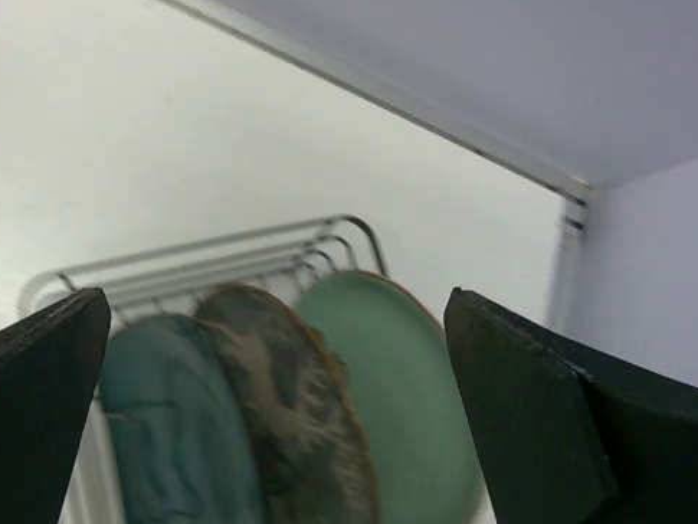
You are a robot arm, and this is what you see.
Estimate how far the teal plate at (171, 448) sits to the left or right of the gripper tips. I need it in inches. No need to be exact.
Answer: 3 in to the left
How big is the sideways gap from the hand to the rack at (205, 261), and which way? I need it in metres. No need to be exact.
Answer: 0.06 m to the left
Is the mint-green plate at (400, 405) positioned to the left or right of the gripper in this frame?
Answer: right
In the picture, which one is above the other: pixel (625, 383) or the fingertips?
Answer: the fingertips
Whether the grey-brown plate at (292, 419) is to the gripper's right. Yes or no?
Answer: yes
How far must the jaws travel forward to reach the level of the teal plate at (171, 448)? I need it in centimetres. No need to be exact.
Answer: 5 cm
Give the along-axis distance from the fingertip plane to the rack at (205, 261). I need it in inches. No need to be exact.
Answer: 9 in
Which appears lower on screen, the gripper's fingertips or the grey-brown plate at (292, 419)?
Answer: the grey-brown plate at (292, 419)
